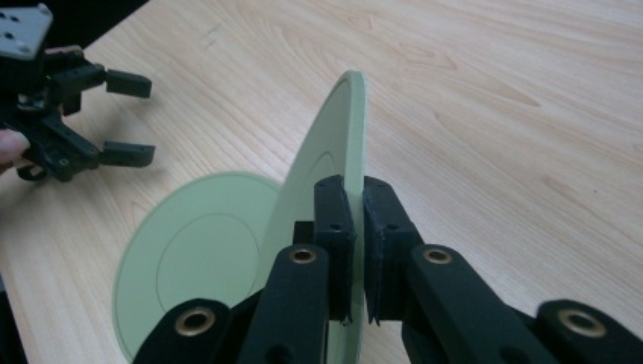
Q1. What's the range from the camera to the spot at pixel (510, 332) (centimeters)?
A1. 5.0 centimeters

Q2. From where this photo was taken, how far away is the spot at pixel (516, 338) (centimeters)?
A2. 4.9 centimeters

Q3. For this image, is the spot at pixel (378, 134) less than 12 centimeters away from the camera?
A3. no

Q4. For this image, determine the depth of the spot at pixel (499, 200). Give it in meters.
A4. 0.225 meters

